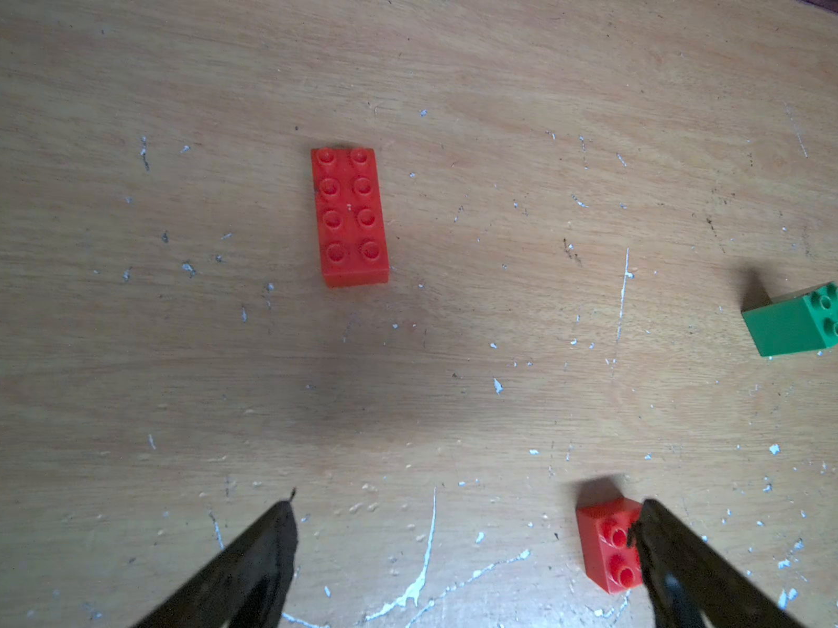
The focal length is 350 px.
gripper lateral delta to the green brick at (811, 321): Right 21.2 centimetres
remaining fingertip advance to the green brick at (811, 321): 12.5 centimetres
